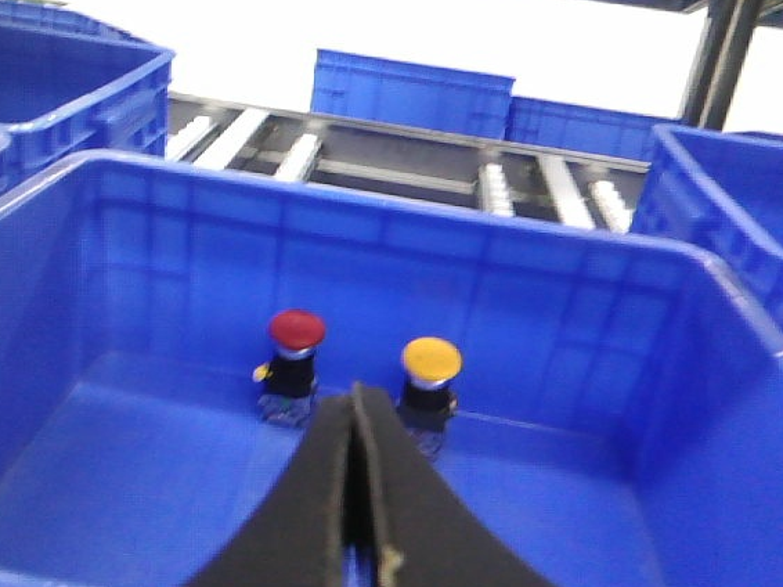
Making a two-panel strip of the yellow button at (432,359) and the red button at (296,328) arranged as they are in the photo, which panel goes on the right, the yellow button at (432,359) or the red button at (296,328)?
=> The yellow button
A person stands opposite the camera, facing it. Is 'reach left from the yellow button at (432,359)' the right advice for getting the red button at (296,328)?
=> No
